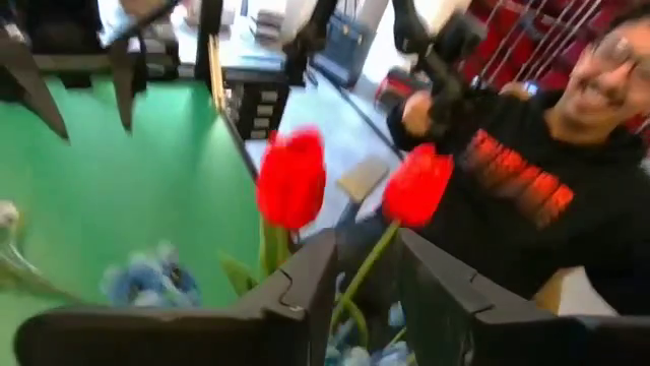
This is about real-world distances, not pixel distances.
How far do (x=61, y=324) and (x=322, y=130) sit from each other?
2615mm

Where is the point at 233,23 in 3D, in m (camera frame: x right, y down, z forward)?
(-0.939, -1.607, 3.228)

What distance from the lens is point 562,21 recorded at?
3115mm

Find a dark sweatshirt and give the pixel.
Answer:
[538, 193]

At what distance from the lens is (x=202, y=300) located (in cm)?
40.8

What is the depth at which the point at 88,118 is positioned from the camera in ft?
1.835

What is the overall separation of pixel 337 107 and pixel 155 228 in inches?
105.80

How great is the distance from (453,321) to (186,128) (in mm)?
657

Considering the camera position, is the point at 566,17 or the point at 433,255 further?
the point at 566,17

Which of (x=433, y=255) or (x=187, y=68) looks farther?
(x=187, y=68)

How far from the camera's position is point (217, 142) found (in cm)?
63.8

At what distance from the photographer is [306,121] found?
8.617 feet

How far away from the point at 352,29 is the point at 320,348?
11.085ft

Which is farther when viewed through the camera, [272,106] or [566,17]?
[566,17]

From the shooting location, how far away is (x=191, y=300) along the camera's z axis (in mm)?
400

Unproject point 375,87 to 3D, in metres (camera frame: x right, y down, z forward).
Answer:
(0.517, -1.082, 3.605)

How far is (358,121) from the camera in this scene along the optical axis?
116.07 inches

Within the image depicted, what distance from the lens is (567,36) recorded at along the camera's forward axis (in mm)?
3135
